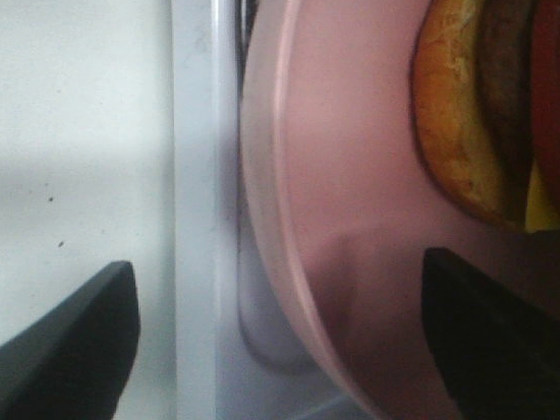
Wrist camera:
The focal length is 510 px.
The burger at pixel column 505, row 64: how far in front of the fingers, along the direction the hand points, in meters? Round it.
Roughly 0.04 m.

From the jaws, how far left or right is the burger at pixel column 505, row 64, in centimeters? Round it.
7 cm right or so.

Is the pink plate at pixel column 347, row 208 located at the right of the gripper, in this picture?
yes

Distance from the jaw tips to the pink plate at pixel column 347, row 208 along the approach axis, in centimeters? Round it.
I'd say 4 cm.

